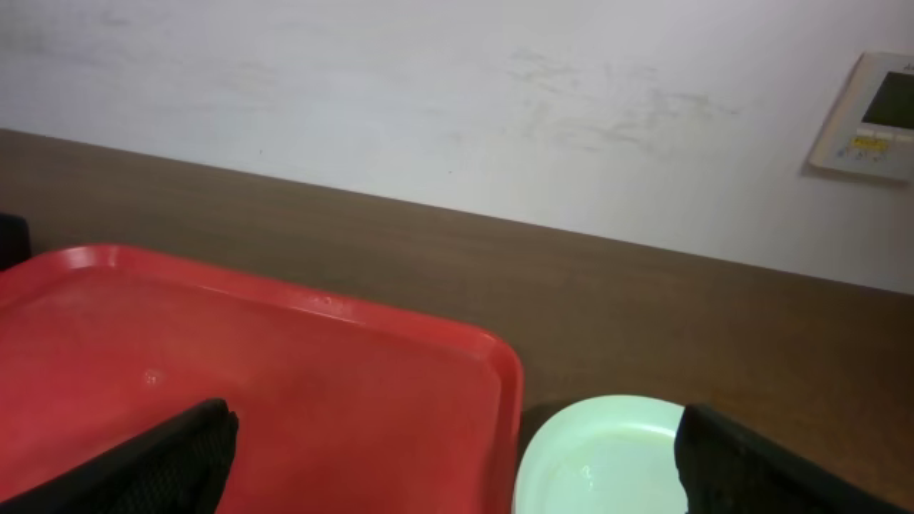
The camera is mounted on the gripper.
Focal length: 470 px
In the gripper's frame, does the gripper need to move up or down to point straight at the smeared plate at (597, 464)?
down
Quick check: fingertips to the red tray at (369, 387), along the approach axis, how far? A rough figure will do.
7 in
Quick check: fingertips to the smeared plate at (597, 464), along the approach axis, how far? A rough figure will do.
5 in
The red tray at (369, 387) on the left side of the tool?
yep
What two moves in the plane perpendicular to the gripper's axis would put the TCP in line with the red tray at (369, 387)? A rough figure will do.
2 in left / 6 in down
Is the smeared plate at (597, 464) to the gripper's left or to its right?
right
